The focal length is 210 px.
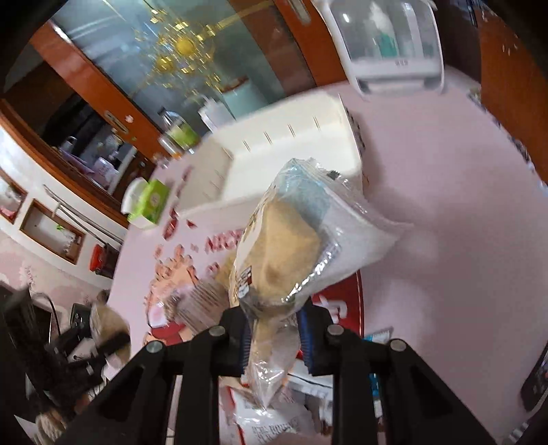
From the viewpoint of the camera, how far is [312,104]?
36.2cm

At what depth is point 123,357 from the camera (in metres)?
0.16

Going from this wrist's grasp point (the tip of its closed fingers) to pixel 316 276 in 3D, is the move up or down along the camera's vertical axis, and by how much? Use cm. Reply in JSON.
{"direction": "up", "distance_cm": 1.9}

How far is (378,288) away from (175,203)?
0.54m

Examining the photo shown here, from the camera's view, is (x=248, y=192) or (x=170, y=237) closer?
(x=248, y=192)

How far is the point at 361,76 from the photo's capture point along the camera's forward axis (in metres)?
0.33

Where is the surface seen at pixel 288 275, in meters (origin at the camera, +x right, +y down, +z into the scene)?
(0.006, 0.017, 0.092)

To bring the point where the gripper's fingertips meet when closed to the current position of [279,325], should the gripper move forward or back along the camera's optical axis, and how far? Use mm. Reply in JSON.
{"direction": "back", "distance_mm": 35}

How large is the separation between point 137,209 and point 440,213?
0.69 meters

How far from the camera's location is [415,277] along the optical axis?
0.22m

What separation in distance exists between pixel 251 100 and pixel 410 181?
46.2cm

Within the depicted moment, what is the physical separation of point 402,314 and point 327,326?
0.627 ft

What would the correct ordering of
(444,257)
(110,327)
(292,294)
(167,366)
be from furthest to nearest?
1. (444,257)
2. (110,327)
3. (292,294)
4. (167,366)

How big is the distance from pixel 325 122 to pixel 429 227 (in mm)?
298

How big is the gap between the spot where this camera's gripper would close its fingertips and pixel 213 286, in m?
0.20

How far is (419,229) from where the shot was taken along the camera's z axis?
0.24m

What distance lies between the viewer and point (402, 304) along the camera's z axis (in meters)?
0.21

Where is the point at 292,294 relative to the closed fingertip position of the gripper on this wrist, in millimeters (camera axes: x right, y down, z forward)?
(7, -10, -38)

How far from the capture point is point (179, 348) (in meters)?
0.07

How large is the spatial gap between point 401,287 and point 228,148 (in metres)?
0.47

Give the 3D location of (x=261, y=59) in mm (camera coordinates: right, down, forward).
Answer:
(-39, -543, 475)

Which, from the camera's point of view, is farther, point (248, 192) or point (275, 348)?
point (248, 192)

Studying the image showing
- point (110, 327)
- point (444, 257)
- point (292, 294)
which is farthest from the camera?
point (444, 257)

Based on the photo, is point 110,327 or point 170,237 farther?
point 170,237

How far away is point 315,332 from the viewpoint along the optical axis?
0.08 m

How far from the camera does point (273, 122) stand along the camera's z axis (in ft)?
1.35

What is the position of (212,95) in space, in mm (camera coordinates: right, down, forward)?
(-213, -480, 576)
